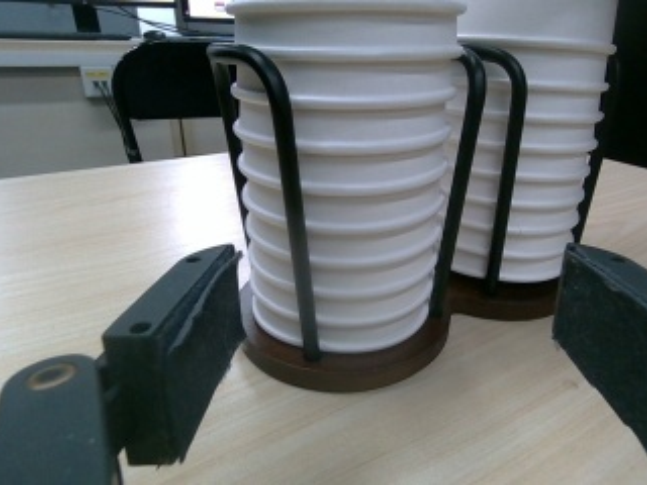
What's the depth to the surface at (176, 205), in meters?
0.370 m
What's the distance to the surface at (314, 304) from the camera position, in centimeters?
17.0 cm
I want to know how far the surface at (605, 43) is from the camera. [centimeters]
18.4 cm
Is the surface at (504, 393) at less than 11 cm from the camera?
no
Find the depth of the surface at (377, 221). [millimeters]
157 mm
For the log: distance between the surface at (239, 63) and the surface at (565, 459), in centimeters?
17.2 cm
